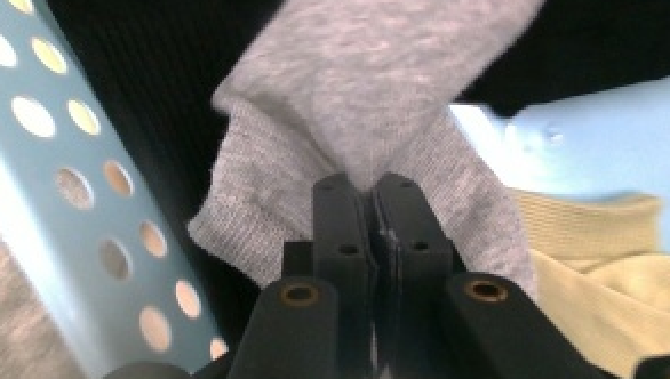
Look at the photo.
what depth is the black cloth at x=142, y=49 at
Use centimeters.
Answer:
~12.1 cm.
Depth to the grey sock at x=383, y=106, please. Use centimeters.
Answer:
~11.0 cm.
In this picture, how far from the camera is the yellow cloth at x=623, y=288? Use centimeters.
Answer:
~14.6 cm.
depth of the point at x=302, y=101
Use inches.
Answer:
~4.3 in.
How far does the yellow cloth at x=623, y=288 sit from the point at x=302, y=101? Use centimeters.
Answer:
~10.8 cm.
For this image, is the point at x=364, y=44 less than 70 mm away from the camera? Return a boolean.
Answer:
False
